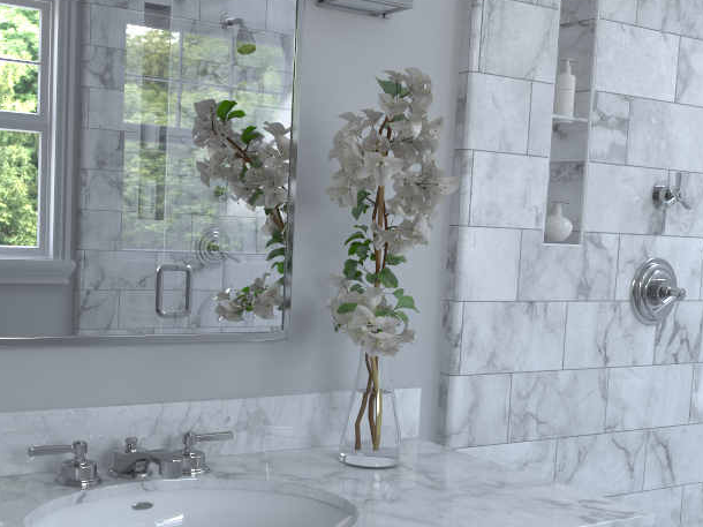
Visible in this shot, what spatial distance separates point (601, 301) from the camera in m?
4.83

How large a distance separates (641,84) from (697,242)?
0.90m

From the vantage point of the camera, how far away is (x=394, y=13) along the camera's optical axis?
2.12 metres

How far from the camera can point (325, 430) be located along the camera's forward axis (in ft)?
6.76

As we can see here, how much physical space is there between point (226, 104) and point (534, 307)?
328 centimetres

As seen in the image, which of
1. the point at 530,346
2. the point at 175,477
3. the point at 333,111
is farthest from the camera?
the point at 530,346

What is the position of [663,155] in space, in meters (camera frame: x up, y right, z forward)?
(0.52, 1.51, 5.09)

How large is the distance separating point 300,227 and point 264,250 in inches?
4.3

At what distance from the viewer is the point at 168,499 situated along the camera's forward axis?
68.3 inches

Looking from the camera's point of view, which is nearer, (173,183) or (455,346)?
(173,183)

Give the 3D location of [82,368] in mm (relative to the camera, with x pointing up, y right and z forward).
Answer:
(-185, -475, 1774)

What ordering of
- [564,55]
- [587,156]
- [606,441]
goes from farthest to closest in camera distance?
[564,55] > [587,156] > [606,441]

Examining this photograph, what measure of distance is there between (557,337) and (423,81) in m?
3.32

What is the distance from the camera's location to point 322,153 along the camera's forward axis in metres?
2.04

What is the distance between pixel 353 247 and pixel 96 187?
487mm

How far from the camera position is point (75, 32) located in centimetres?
171

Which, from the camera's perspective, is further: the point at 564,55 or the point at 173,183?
the point at 564,55

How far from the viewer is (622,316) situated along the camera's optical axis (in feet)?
15.7

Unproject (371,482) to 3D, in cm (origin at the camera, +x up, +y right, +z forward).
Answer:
(-39, 4, 179)

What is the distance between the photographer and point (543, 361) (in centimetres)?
479

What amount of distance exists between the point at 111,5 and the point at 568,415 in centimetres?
339

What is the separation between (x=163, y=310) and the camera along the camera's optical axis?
1829 mm

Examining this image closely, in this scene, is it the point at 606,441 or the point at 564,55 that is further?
the point at 564,55
